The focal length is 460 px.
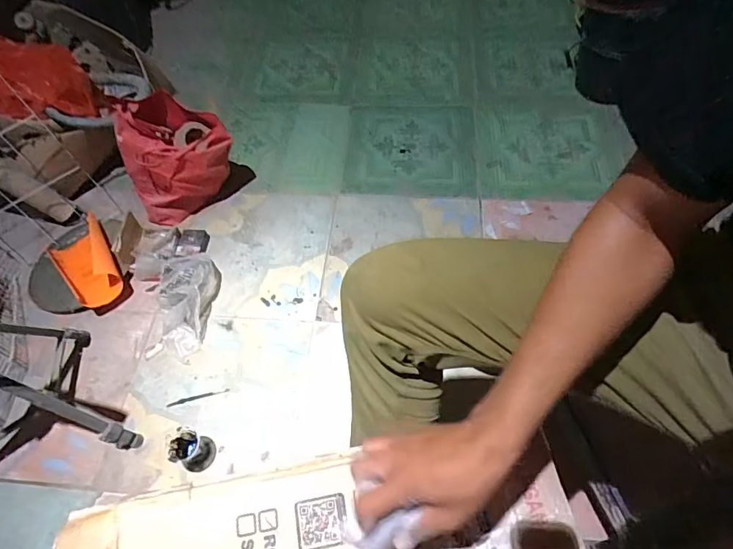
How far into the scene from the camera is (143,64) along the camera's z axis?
1.36 metres

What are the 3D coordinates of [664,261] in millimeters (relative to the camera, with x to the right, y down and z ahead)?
(229, -10, 352)

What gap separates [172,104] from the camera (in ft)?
3.68

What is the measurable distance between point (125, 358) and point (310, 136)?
0.84 metres

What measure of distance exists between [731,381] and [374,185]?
99.0cm

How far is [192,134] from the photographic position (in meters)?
1.18

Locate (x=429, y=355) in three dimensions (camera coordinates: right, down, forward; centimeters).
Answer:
(6.7, 8.6, 48.8)

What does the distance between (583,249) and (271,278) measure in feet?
2.88

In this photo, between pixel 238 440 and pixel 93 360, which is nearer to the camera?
pixel 238 440

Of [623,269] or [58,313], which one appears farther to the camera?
[58,313]

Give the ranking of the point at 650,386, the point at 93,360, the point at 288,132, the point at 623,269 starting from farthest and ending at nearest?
the point at 288,132 > the point at 93,360 > the point at 650,386 > the point at 623,269

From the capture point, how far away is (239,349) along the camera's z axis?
3.481ft

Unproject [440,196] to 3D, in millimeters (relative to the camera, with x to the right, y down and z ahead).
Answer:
(203, -213, 1255)

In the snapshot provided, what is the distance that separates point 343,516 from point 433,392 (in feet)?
0.55

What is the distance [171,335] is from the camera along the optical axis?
1.08 m

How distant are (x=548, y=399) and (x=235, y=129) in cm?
137.6

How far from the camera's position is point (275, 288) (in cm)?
113.1

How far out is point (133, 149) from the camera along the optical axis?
3.586 ft

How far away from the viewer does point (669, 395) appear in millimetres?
417

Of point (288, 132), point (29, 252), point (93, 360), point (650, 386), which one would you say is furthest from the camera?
point (288, 132)

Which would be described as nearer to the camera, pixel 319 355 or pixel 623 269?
pixel 623 269

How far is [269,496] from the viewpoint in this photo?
494mm

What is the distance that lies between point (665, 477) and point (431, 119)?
1100 millimetres
